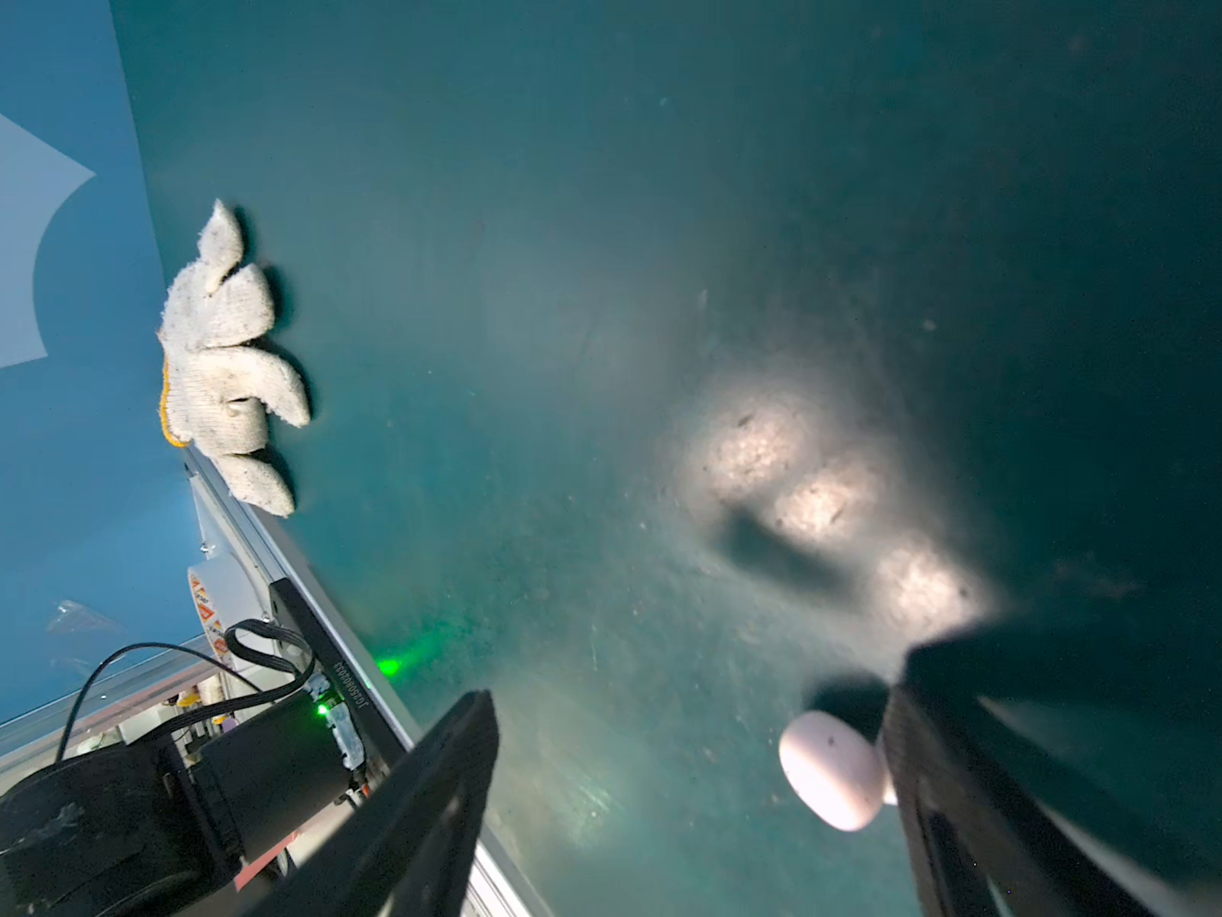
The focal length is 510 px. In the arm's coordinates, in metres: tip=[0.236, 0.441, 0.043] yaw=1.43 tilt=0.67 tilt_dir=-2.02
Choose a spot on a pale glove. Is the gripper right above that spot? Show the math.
Pale glove: pixel (227, 380)
Spot straight below the gripper: (749, 631)
Gap right in the picture: about -0.306 m
Gap up in the picture: about 0.018 m
Picture right, in the arm's axes = (cos(yaw), sin(yaw)) = (cos(1.43), sin(1.43)) = (0.140, 0.990)
Picture up, in the arm's axes = (-sin(yaw), cos(yaw)) = (-0.990, 0.140)
Move = gap right * picture right + gap up * picture up = -0.306 * (0.140, 0.990) + 0.018 * (-0.990, 0.140) = (-0.061, -0.300) m
New position = tip + move = (0.236, 0.441) + (-0.061, -0.300) = (0.175, 0.141) m
Distance to move = sqrt((-0.061)^2 + (-0.300)^2) = 0.306 m
Lined up (within 0.02 m)? 0.306 >= 0.02, so no
